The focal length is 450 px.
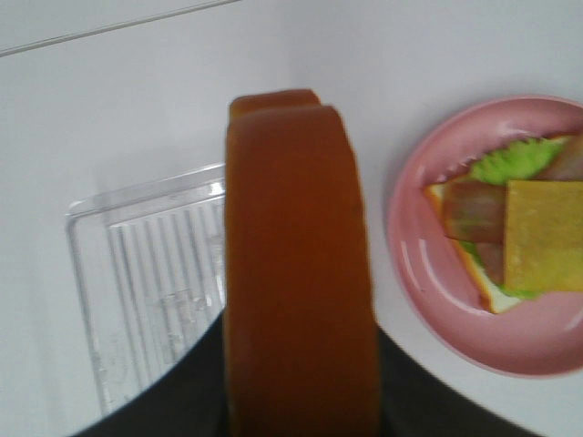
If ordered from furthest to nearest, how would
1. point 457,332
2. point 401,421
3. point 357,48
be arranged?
point 357,48
point 457,332
point 401,421

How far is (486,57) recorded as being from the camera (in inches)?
14.60

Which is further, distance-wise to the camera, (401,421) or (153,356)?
(153,356)

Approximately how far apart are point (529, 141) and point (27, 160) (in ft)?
1.288

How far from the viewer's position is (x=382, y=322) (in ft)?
1.169

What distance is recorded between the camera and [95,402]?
1.156 feet

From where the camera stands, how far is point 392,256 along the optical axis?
1.114 ft

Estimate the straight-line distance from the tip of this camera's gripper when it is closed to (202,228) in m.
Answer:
0.252

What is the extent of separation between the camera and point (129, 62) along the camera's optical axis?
14.81 inches

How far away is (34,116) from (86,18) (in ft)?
0.302

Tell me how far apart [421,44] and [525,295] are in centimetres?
21.2

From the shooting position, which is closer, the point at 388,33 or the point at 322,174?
the point at 322,174

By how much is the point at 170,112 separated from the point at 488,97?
0.260 metres

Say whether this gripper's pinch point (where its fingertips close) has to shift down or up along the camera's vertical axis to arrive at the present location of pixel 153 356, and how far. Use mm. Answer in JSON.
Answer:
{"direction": "down", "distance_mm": 92}

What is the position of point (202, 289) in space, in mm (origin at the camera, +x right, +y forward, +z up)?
(-69, 359, -72)

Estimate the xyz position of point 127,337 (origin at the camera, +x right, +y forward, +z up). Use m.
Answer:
(-0.128, 0.356, -0.109)

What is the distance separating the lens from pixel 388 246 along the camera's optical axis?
1.182ft

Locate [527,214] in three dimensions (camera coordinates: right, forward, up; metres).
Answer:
(0.170, 0.325, -0.011)

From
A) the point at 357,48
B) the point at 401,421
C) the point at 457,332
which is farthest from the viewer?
the point at 357,48

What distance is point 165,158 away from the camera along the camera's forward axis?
0.369 metres

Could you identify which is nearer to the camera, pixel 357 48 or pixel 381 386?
pixel 381 386

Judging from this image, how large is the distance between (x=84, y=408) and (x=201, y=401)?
34.6cm

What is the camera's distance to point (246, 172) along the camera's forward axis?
0.065 m

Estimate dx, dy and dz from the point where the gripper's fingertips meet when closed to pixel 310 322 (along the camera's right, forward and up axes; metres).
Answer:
(0.003, -0.062, 0.016)

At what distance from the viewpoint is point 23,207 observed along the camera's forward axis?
366 millimetres

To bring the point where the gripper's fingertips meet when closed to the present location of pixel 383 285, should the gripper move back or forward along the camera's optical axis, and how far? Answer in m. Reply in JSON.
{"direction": "forward", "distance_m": 0.237}

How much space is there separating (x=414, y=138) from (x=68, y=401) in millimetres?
343
